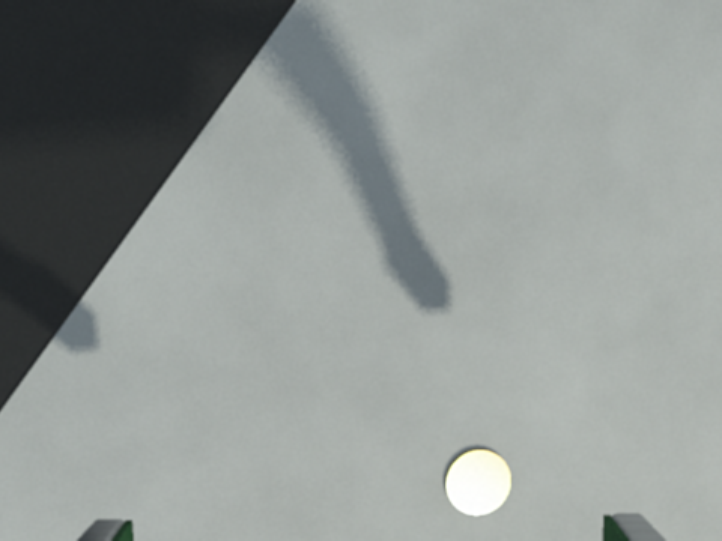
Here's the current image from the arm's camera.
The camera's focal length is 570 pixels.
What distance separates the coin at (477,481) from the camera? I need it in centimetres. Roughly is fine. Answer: 19 cm from the camera.
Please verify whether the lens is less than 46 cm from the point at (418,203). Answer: Yes.
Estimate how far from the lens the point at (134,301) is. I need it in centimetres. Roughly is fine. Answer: Roughly 18 cm.
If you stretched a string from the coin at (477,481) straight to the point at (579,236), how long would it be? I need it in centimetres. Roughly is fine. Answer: Looks like 9 cm.
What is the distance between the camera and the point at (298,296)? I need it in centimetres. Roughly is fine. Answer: I'd estimate 18 cm.
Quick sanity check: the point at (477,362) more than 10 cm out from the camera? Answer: Yes.
